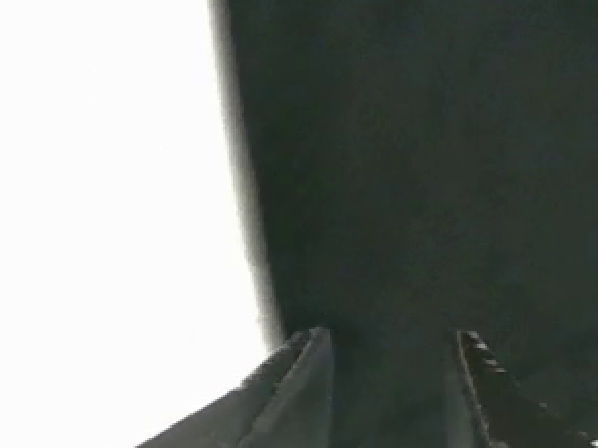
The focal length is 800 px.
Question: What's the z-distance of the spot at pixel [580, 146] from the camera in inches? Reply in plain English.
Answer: From the viewpoint of this photo, the spot at pixel [580, 146] is 6.9 inches away.

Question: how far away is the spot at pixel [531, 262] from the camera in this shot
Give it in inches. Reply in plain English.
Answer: The camera is separated from the spot at pixel [531, 262] by 7.0 inches.

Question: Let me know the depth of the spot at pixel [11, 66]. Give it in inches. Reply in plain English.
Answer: The spot at pixel [11, 66] has a depth from the camera of 5.6 inches.

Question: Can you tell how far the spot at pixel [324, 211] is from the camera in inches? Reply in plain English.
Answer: The spot at pixel [324, 211] has a depth from the camera of 6.4 inches.

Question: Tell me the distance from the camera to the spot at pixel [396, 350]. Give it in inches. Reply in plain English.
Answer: The distance between the lens and the spot at pixel [396, 350] is 6.9 inches.

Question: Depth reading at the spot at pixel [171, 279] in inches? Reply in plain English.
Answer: Looking through the camera, the spot at pixel [171, 279] is about 6.2 inches away.

